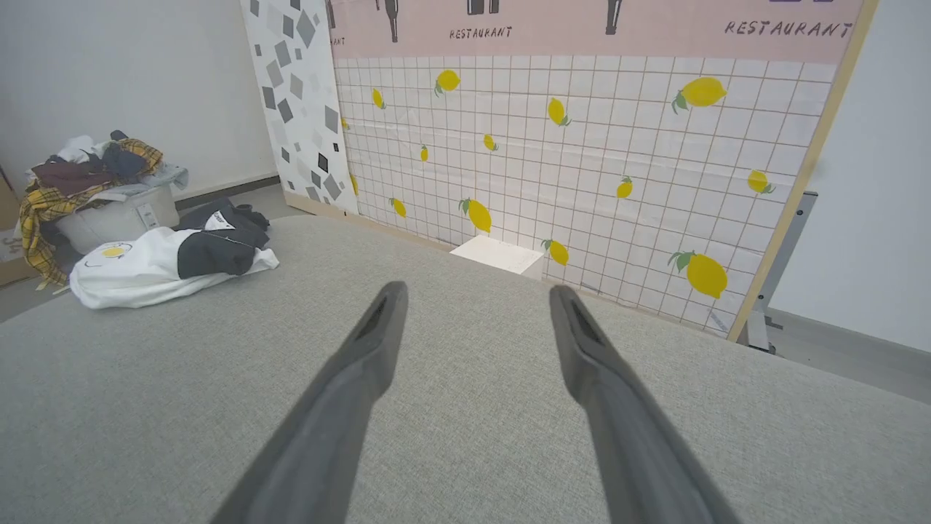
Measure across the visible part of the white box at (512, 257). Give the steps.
Actual size ≈ 22.2 cm
Edge pixels: (464, 243), (543, 267)
Apparent size = √((543 - 464)² + (267 - 243)²) = 83 px
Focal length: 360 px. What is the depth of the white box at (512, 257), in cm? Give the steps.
Distance from the camera = focal length × actual size / apparent size = 360 × 22.2 / 83 = 96.3 cm
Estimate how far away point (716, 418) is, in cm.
25.6
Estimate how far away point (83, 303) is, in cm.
40.8
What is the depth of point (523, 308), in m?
0.38
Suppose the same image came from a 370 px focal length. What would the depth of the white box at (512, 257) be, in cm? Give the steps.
Distance from the camera = focal length × actual size / apparent size = 370 × 22.2 / 83 = 99.0 cm
